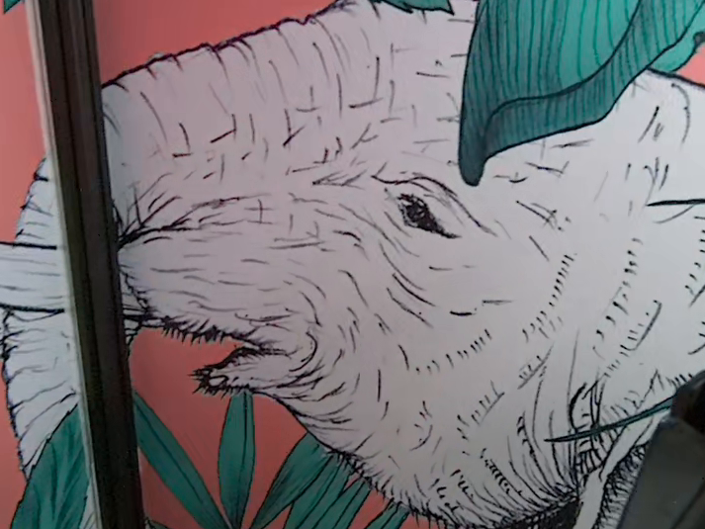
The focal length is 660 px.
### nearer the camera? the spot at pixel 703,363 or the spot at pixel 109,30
the spot at pixel 703,363

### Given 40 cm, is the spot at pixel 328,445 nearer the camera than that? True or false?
false

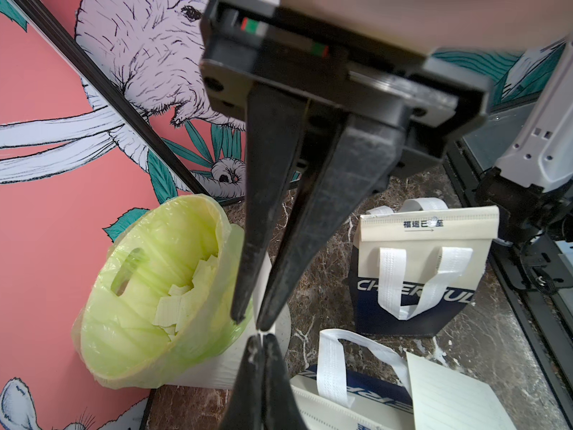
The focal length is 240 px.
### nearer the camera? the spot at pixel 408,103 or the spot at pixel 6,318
the spot at pixel 408,103

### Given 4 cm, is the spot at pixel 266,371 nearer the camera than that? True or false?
false

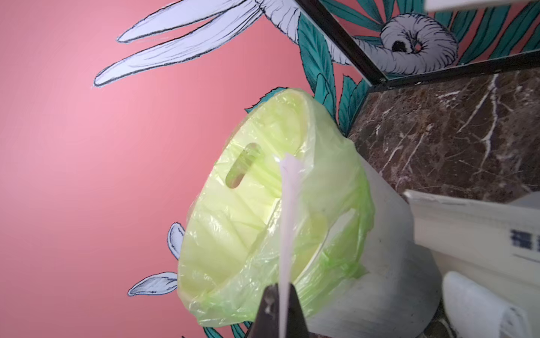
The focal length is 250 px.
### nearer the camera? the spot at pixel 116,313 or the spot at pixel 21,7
the spot at pixel 21,7

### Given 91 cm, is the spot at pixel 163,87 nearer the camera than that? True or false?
true

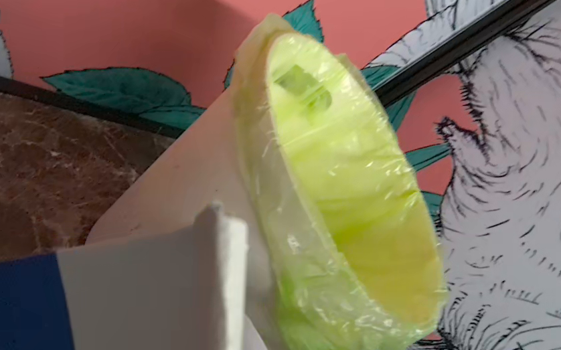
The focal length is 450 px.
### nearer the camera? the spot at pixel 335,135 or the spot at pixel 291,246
the spot at pixel 291,246

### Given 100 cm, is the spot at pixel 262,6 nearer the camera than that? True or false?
true

